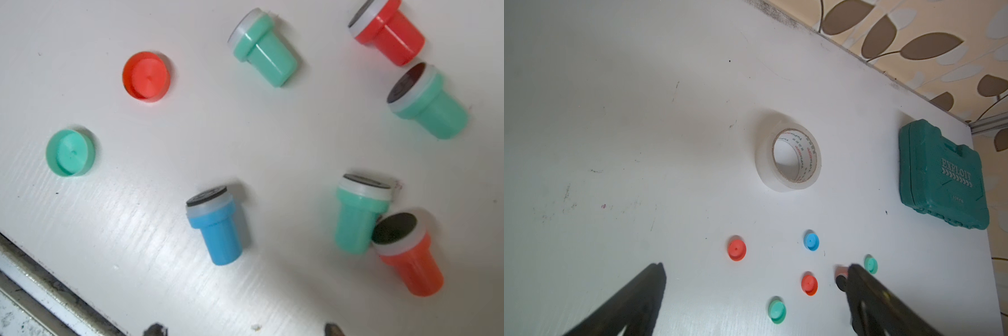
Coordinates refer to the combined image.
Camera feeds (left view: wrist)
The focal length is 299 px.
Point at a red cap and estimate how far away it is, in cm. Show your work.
Pixel: (146, 75)
Edges: (134, 55), (158, 100)
Apparent size = sqrt((158 - 134)^2 + (100 - 55)^2) = 51 px
Real size ≈ 3.0 cm
Distance from the camera = focal length * real size / apparent size = 299 * 3.0 / 51 = 17.6 cm
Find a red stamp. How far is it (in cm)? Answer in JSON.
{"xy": [408, 255], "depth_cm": 14.6}
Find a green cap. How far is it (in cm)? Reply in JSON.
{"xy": [69, 153], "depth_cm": 18.7}
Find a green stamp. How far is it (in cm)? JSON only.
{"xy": [359, 214], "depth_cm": 14.8}
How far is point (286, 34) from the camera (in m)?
0.178
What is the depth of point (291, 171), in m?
0.175
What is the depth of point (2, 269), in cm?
18.8
